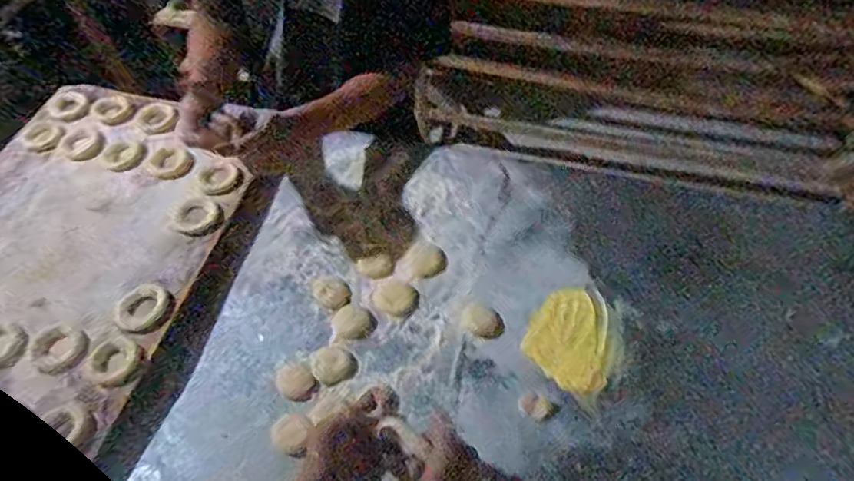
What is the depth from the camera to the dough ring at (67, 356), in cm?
72.1
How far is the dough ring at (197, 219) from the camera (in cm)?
81.9
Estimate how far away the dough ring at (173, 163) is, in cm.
88.3
